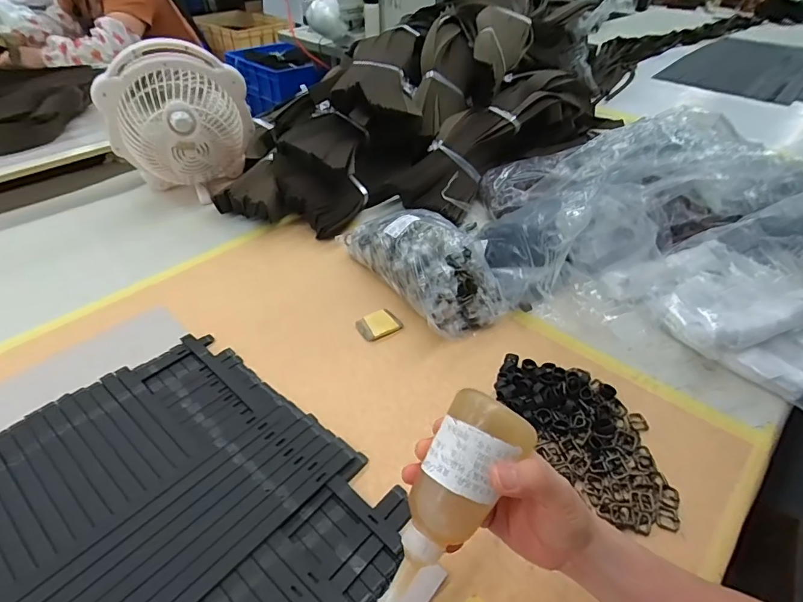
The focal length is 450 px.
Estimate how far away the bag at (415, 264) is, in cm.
67.8
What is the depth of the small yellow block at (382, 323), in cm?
63.3
